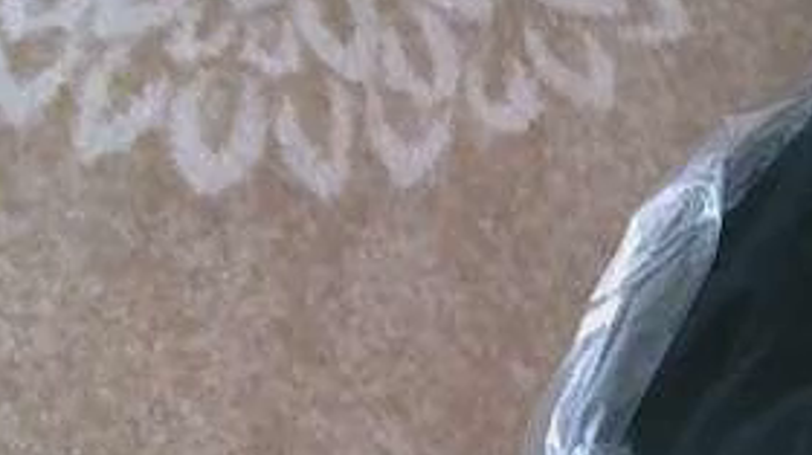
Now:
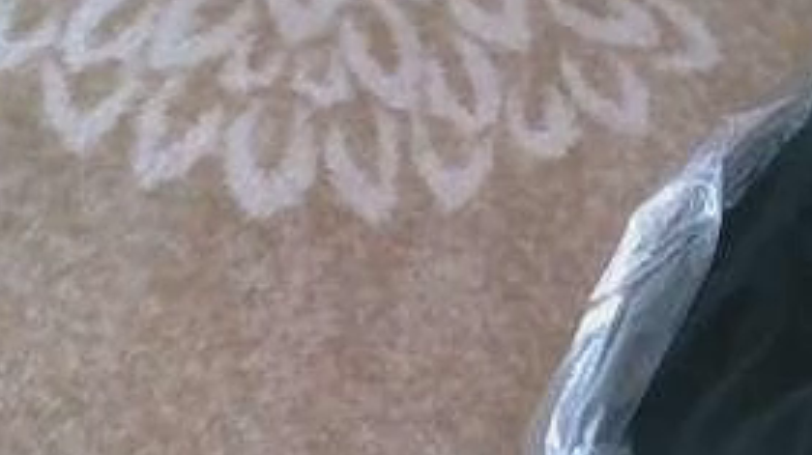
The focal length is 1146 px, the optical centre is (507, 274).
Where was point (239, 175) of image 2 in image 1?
[185, 149]
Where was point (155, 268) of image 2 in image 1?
[96, 246]
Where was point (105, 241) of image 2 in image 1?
[44, 218]
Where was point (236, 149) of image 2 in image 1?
[182, 122]
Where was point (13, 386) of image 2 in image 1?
out of view
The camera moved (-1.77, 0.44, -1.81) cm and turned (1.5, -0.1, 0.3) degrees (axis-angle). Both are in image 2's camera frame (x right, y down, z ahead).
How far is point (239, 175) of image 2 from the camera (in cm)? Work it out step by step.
In image 1: (185, 149)
Lens distortion: small
Without the rotation = (185, 149) rotated by (-1.5, 0.1, -0.3) degrees = (187, 181)
Disparity in x = 187 - 239 = -52 px
Pixels from centre = 187 - 507 = -320 px
Depth = (focal length * move right - pixels from centre * move ahead) / disparity = (1146 * (-1.77) - (-320) * (-1.81)) / (-52) = (-2028.42 - 579.2) / (-52) = -2607.62 / (-52) = 50.1 cm
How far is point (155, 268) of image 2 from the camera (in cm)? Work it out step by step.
In image 1: (96, 246)
Lens distortion: small
Without the rotation = (96, 246) rotated by (-1.5, 0.1, -0.3) degrees = (98, 278)
Disparity in x = 98 - 155 = -57 px
Pixels from centre = 98 - 507 = -409 px
Depth = (focal length * move right - pixels from centre * move ahead) / disparity = (1146 * (-1.77) - (-409) * (-1.81)) / (-57) = (-2028.42 - 740.29) / (-57) = -2768.71 / (-57) = 48.6 cm
